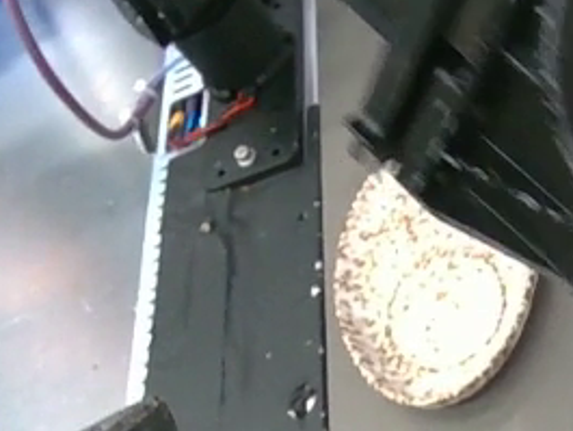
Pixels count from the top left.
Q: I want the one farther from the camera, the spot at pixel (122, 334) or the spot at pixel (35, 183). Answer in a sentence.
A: Comparing the spot at pixel (35, 183) and the spot at pixel (122, 334), the more distant object is the spot at pixel (35, 183).
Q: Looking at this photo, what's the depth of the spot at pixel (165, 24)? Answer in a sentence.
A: The camera sees the spot at pixel (165, 24) at a depth of 537 mm.
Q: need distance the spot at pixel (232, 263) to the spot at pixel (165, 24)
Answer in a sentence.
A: The Euclidean distance from the spot at pixel (232, 263) to the spot at pixel (165, 24) measures 146 mm.
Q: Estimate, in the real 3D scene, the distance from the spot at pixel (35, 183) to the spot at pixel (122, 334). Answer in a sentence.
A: The real-world distance between the spot at pixel (35, 183) and the spot at pixel (122, 334) is approximately 193 mm.
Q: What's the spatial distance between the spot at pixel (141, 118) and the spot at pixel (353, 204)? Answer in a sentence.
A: distance from the spot at pixel (141, 118) to the spot at pixel (353, 204) is roughly 227 mm
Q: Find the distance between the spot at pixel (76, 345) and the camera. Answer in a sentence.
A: The spot at pixel (76, 345) has a depth from the camera of 553 mm.
